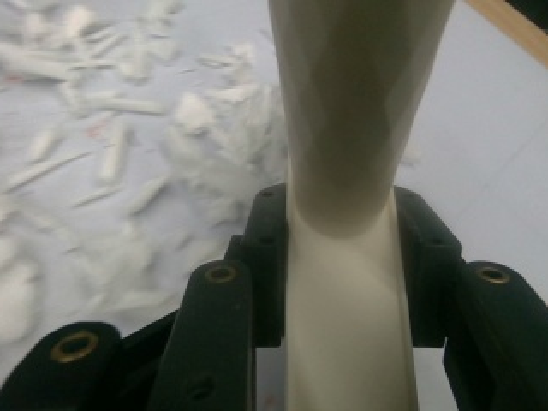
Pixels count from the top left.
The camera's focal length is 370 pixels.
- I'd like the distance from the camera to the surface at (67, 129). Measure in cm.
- ~16.5 cm
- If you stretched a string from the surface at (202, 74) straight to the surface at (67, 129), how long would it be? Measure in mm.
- ~70 mm
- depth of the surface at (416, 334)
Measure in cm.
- ~7.9 cm
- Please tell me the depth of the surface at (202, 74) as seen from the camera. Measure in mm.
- ~197 mm
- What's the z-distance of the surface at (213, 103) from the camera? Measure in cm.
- ~18.9 cm
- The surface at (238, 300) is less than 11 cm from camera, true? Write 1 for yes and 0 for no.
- 1
